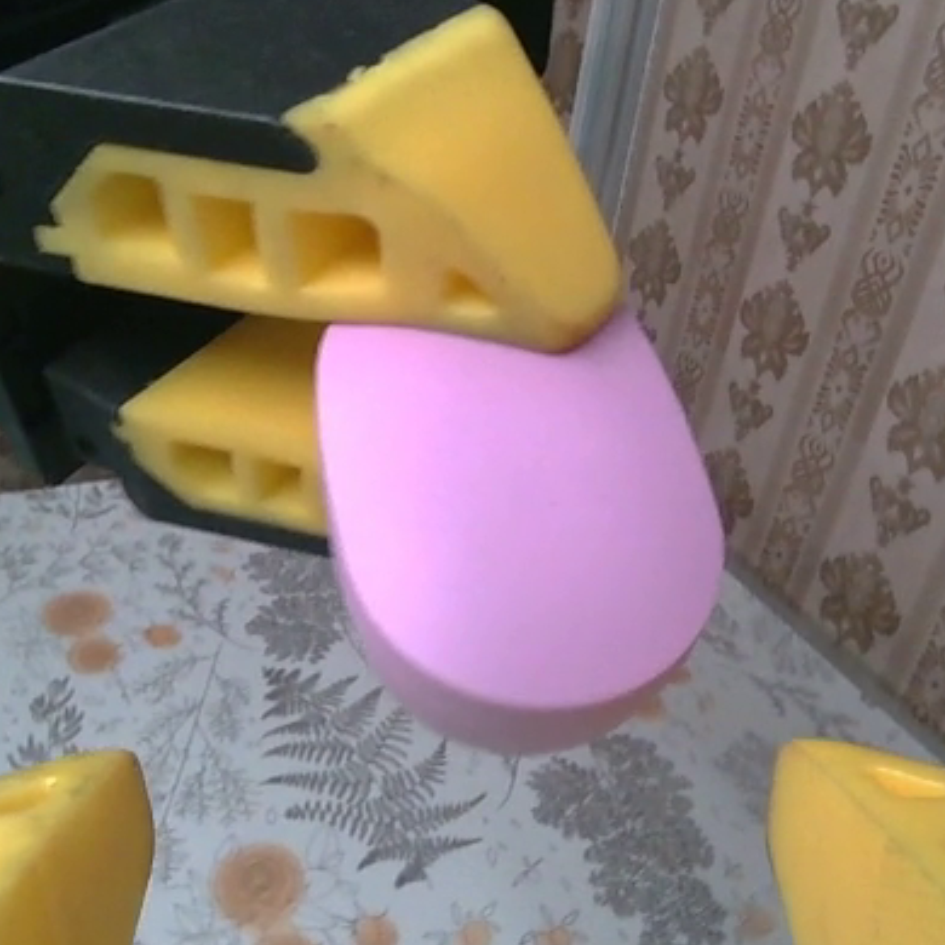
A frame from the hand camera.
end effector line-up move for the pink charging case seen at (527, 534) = right by 0.6 cm, up by 2.3 cm
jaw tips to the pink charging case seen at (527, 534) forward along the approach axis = 1.1 cm
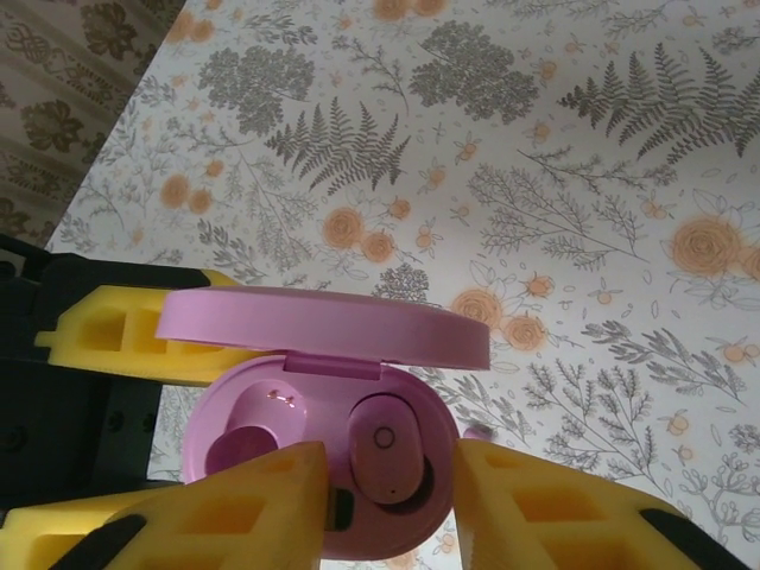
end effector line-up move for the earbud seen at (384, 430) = left by 0.1 cm, up by 0.5 cm
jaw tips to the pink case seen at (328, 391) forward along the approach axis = 1.1 cm
